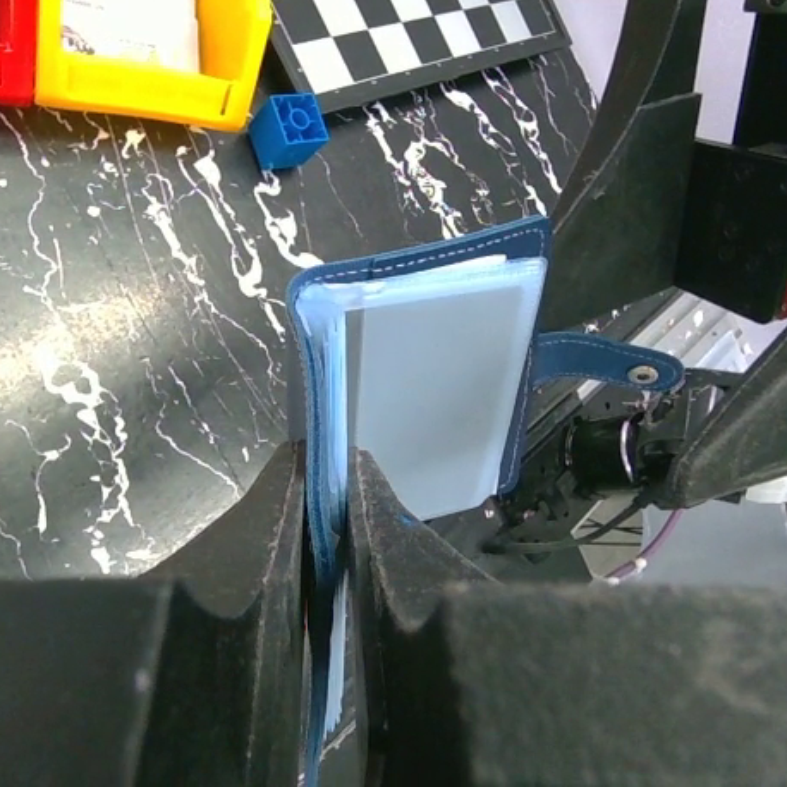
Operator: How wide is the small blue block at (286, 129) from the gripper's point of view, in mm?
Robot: 48 mm
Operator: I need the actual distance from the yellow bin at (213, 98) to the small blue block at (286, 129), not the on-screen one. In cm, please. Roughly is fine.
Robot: 5 cm
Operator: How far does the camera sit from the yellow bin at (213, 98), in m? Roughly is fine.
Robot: 0.39 m
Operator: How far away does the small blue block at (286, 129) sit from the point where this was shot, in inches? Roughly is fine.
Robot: 16 in
